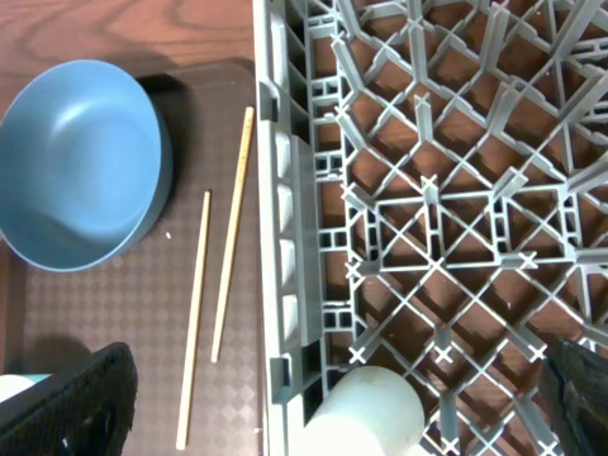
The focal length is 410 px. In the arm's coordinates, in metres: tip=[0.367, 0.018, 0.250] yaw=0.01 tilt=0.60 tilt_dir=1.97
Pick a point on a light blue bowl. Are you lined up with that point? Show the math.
Light blue bowl: pixel (80, 160)
Where the gripper would land if lowered straight down: (409, 305)
Offset right in the picture ≈ -0.344 m
Offset up in the picture ≈ 0.143 m
Picture right, in the arm's axes = (cos(yaw), sin(yaw)) = (cos(0.01), sin(0.01)) = (1.000, 0.010)
Picture up, in the arm's axes = (-sin(yaw), cos(yaw)) = (-0.010, 1.000)
Move = offset right × picture right + offset up × picture up = -0.344 × (1.000, 0.010) + 0.143 × (-0.010, 1.000) = (-0.345, 0.140) m
Goal = tip + move = (0.367, 0.018) + (-0.345, 0.140) = (0.022, 0.158) m
Distance to move = √((-0.345)² + 0.140²) = 0.372 m
Lined up (within 0.02 m)? 0.372 ≥ 0.02, so no
